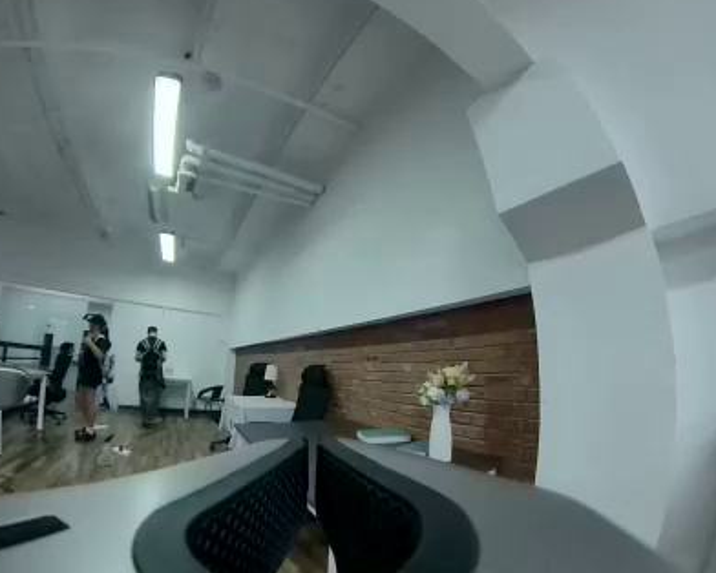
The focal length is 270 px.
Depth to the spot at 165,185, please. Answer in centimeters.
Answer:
Depth: 227.4 centimeters.
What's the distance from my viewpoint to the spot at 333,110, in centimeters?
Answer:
203.4 centimeters, roughly.
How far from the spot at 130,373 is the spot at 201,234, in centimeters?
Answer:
Just about 292.9 centimeters.
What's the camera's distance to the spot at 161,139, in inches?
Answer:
69.3 inches, roughly.
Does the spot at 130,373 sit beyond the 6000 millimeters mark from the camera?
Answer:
no
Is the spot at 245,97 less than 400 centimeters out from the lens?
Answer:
yes
